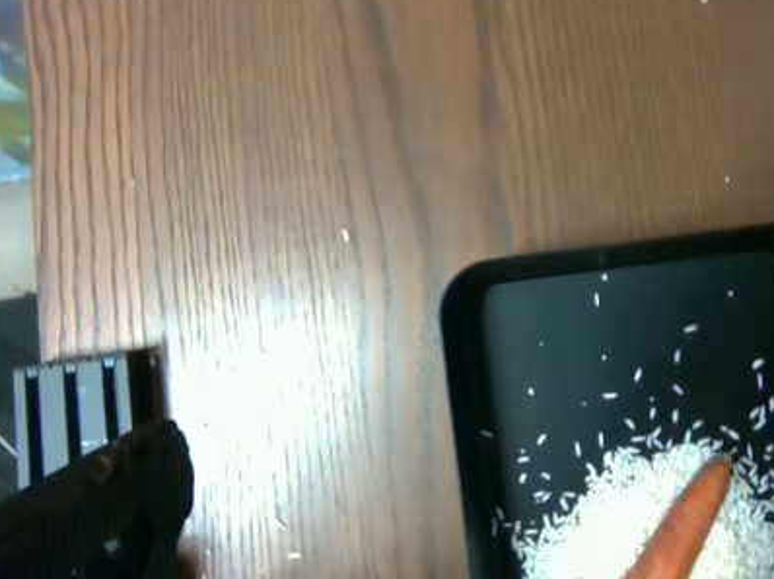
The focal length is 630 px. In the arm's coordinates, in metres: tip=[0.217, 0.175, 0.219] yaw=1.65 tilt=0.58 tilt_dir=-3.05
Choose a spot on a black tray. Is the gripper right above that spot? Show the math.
Black tray: at (494, 364)
Going straight down, the gripper lands at: (481, 353)
Error right in the picture ≈ 0.008 m
Error up in the picture ≈ -0.006 m
Picture right, in the arm's axes = (cos(yaw), sin(yaw)) = (cos(1.65), sin(1.65)) = (-0.079, 0.997)
Picture up, in the arm's axes = (-sin(yaw), cos(yaw)) = (-0.997, -0.079)
Move = error right · picture right + error up · picture up = 0.008 · (-0.079, 0.997) + (-0.006) · (-0.997, -0.079) = (0.005, 0.008) m
Goal = tip + move = (0.217, 0.175) + (0.005, 0.008) = (0.222, 0.183) m
Length of the move = √(0.005² + 0.008²) = 0.009 m
Lined up (within 0.02 m)? 0.009 < 0.02, so yes
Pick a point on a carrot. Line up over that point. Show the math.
Carrot: at (691, 511)
Going straight down, the gripper lands at: (481, 353)
Error right in the picture ≈ 0.100 m
Error up in the picture ≈ -0.072 m
Picture right, in the arm's axes = (cos(yaw), sin(yaw)) = (cos(1.65), sin(1.65)) = (-0.079, 0.997)
Picture up, in the arm's axes = (-sin(yaw), cos(yaw)) = (-0.997, -0.079)
Move = error right · picture right + error up · picture up = 0.100 · (-0.079, 0.997) + (-0.072) · (-0.997, -0.079) = (0.064, 0.105) m
Goal = tip + move = (0.217, 0.175) + (0.064, 0.105) = (0.281, 0.280) m
Length of the move = √(0.064² + 0.105²) = 0.123 m
Lined up already (within 0.02 m)? 0.123 ≥ 0.02, so no
